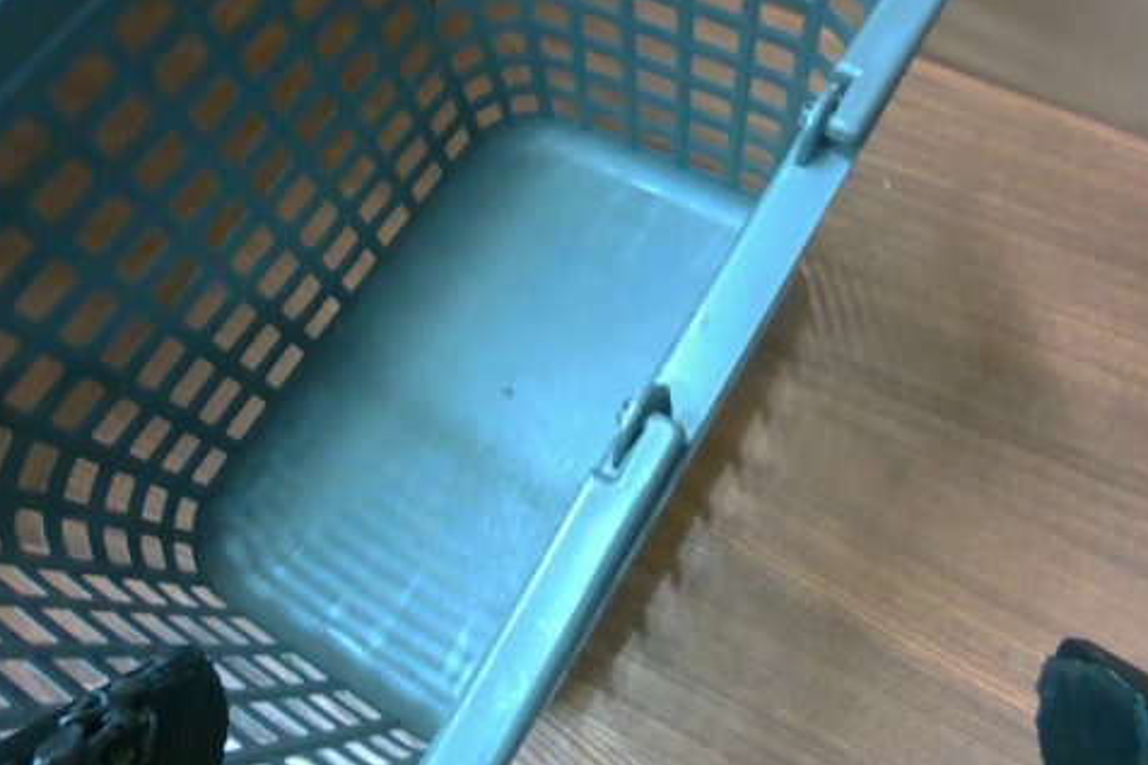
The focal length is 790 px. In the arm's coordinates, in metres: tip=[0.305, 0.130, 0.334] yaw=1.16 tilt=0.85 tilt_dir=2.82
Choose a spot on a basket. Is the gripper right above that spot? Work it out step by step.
Basket: pixel (334, 242)
Spot straight below the gripper: (698, 722)
Gap right in the image ≈ -0.203 m
Gap up in the image ≈ 0.255 m
Image right, in the arm's axes = (cos(yaw), sin(yaw)) = (cos(1.16), sin(1.16)) = (0.399, 0.917)
Image up, in the arm's axes = (-sin(yaw), cos(yaw)) = (-0.917, 0.399)
Move = gap right * image right + gap up * image up = -0.203 * (0.399, 0.917) + 0.255 * (-0.917, 0.399) = (-0.315, -0.084) m
New position = tip + move = (0.305, 0.130) + (-0.315, -0.084) = (-0.010, 0.046) m
Length of the move = sqrt((-0.315)^2 + (-0.084)^2) = 0.326 m
Lined up (within 0.02 m)? 0.326 >= 0.02, so no
